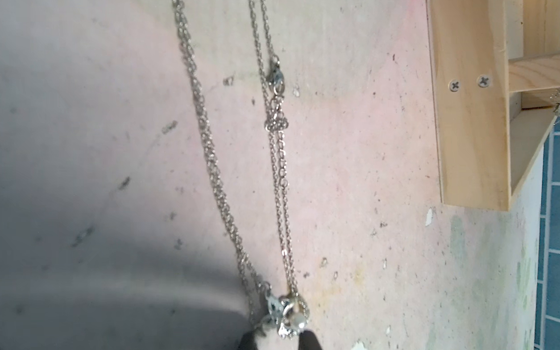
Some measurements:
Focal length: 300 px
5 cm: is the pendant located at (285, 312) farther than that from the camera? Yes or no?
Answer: Yes
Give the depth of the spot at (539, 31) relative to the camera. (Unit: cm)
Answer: It's roughly 36 cm from the lens.
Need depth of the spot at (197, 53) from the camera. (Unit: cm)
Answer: 8 cm from the camera.
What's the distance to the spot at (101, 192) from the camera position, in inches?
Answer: 3 in, roughly.
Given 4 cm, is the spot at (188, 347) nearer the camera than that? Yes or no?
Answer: No
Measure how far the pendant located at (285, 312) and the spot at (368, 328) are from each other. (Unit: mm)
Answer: Straight line: 66 mm.
